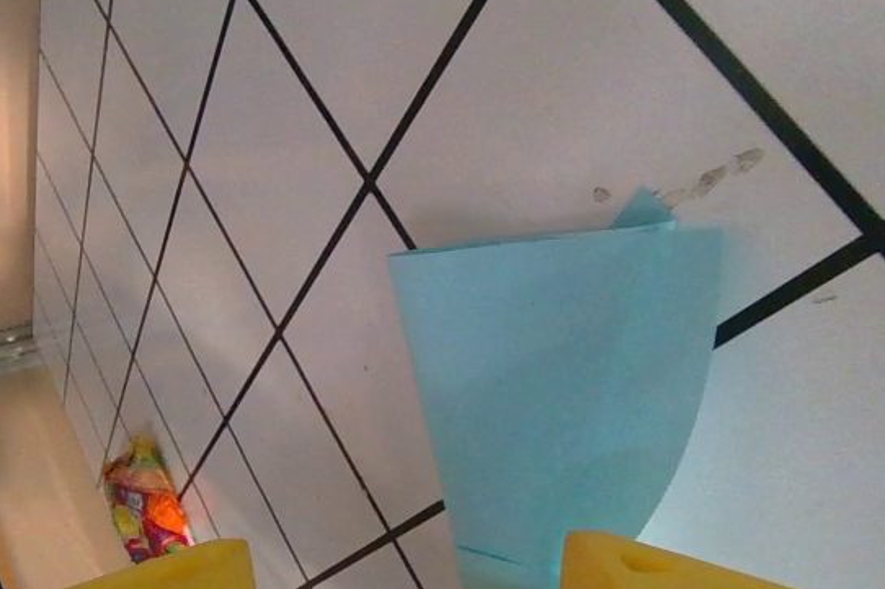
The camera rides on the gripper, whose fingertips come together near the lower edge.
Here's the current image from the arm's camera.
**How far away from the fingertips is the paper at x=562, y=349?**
Approx. 9.3 cm

